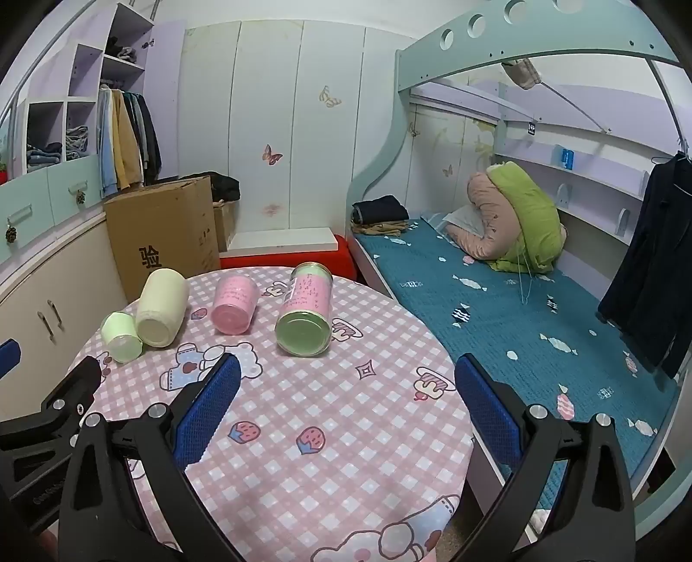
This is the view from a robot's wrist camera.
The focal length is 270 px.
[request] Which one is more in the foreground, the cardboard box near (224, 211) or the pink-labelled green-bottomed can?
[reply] the pink-labelled green-bottomed can
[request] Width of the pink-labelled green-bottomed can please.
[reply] 0.060 m
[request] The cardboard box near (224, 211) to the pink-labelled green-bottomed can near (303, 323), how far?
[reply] 1.293 m
